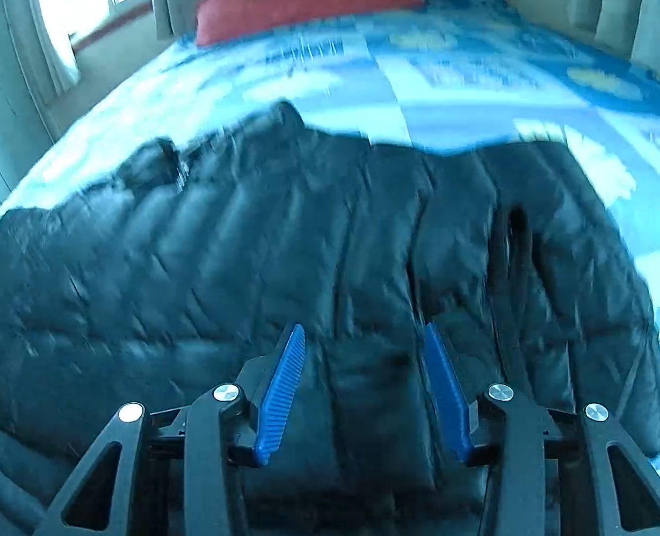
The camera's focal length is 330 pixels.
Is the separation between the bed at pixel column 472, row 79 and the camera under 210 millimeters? No
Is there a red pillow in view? Yes
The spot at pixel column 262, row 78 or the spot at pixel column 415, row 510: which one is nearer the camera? That's the spot at pixel column 415, row 510.
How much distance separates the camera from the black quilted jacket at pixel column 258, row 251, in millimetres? 189 millimeters.
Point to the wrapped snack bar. I'd need a view that shows the wrapped snack bar, and this one doesn't.
